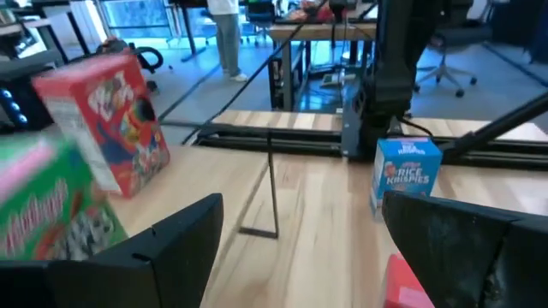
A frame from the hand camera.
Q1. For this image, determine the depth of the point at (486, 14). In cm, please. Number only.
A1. 301.9

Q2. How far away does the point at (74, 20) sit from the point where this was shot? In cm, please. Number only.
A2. 310.3

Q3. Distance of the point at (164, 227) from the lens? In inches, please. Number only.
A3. 3.0

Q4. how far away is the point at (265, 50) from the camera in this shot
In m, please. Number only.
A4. 4.066

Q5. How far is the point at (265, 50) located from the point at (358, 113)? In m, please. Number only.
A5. 3.851

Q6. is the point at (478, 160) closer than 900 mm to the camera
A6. yes

